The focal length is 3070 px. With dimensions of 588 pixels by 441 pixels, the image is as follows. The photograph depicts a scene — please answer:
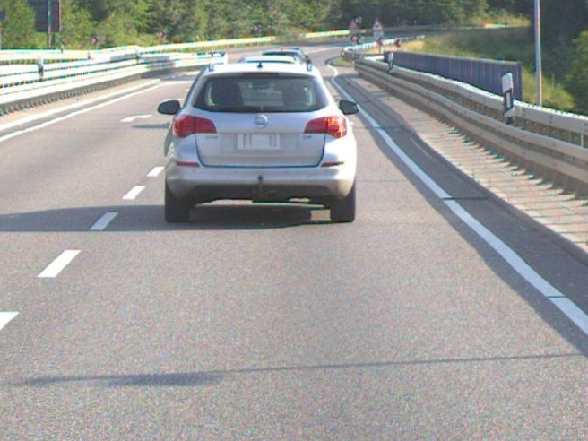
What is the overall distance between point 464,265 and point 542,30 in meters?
29.4

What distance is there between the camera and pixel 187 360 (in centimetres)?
1658

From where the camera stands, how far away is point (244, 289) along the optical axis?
21.4m

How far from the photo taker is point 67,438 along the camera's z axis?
1317 cm

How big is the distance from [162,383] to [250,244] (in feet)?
37.5

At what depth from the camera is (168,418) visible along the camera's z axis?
13926mm

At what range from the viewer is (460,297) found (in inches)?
822

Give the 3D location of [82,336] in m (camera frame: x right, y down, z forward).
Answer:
(-1.24, 0.67, 17.96)

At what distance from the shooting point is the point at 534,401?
47.9 feet

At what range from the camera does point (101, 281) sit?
22234 mm

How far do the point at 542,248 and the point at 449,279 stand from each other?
3488 millimetres

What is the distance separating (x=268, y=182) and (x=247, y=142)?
0.41 meters

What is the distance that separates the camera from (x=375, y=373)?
1593 cm

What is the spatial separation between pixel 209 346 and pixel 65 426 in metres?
3.85

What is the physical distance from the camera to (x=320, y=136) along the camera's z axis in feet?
88.4

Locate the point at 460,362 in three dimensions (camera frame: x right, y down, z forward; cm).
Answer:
(89, 75, 1637)

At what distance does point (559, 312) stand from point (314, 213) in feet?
27.6

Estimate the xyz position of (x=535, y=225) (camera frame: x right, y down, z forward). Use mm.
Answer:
(2319, 44, 29522)
